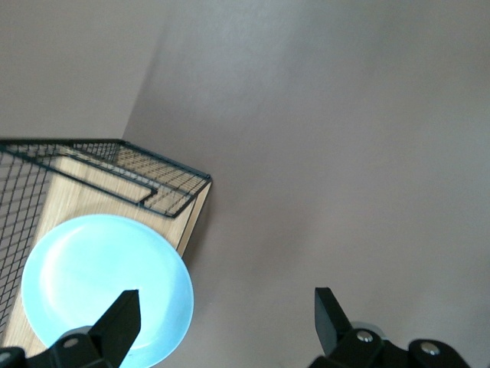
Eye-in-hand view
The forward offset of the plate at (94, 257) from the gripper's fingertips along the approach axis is six inches.
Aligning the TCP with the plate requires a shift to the left.
